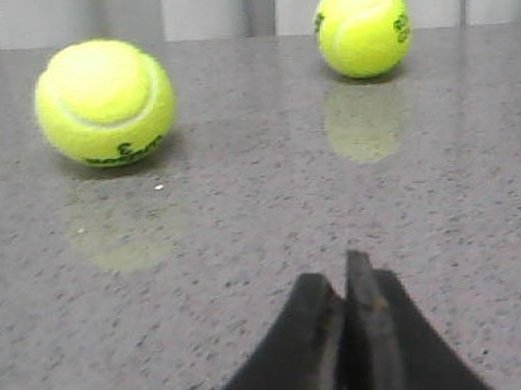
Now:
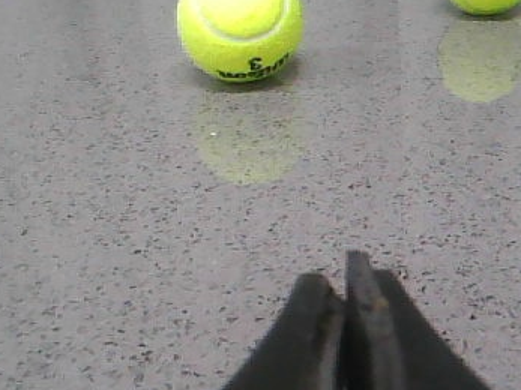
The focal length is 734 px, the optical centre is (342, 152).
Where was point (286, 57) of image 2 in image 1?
[158, 139]
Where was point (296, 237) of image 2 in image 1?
[168, 353]
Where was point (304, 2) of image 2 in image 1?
[179, 72]
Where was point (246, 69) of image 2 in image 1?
[116, 155]
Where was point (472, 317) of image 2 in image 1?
out of view
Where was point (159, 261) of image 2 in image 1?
out of view
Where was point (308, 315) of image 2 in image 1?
on the gripper
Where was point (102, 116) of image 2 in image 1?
out of view
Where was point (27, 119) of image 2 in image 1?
out of view
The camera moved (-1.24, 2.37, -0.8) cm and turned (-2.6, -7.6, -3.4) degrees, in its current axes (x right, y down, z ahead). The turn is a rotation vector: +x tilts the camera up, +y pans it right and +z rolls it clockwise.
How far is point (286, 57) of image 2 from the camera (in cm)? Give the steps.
Same point in image 1: (158, 139)
Lens distortion: small
Corrected for the turn = (158, 139) rotated by (2.6, 7.6, 3.4) degrees = (260, 98)
Parallax in y = 98 - 57 = 41 px
Pixels from centre = 98 - 152 = -54 px
Depth = (focal length * move down - pixels from centre * move ahead) / parallax = (734 * 2.37 - (-54) * (-0.8)) / 41 = (1739.58 - 43.2) / 41 = 1696.38 / 41 = 41.4 cm
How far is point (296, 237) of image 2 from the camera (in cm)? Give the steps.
Same point in image 1: (168, 353)
Lens distortion: small
Corrected for the turn = (168, 353) rotated by (2.6, 7.6, 3.4) degrees = (259, 306)
Parallax in y = 306 - 237 = 69 px
Pixels from centre = 306 - 152 = 154 px
Depth = (focal length * move down - pixels from centre * move ahead) / parallax = (734 * 2.37 - 154 * (-0.8)) / 69 = (1739.58 - (-123.2)) / 69 = 1862.78 / 69 = 27.0 cm
